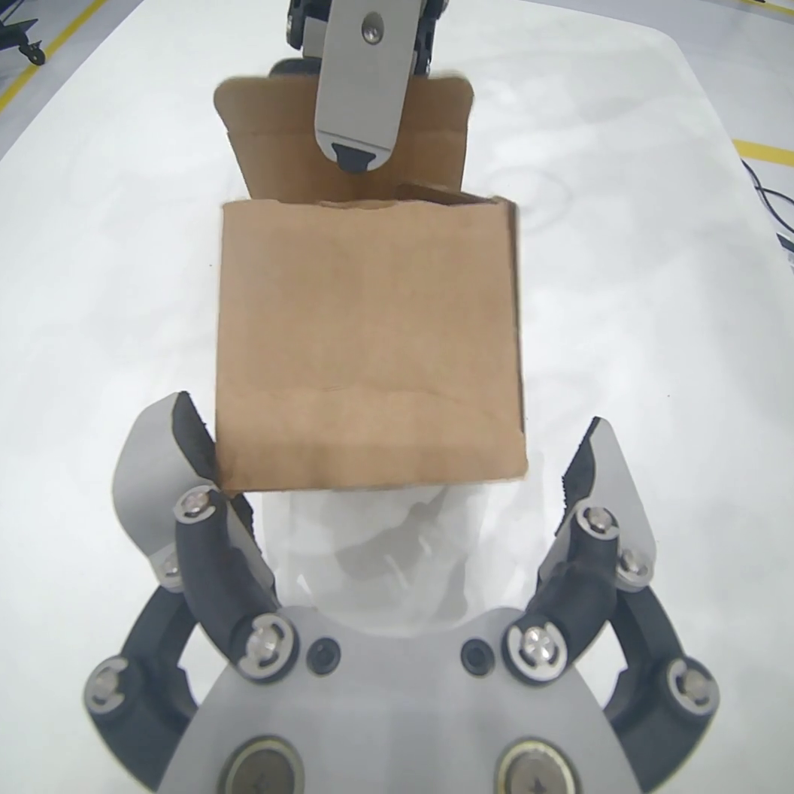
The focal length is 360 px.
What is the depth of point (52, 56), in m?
1.457
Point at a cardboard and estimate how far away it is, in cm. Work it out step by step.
Pixel: (368, 351)
Opposite edges: (220, 285), (515, 274)
Apparent span = √((515 − 220)² + (285 − 274)²) = 295 px
Actual span ≈ 8.4 cm
Depth = focal length × actual span ÷ apparent span = 360 × 8.4 ÷ 295 = 10.3 cm
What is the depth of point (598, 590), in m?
0.068
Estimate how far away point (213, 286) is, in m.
0.204
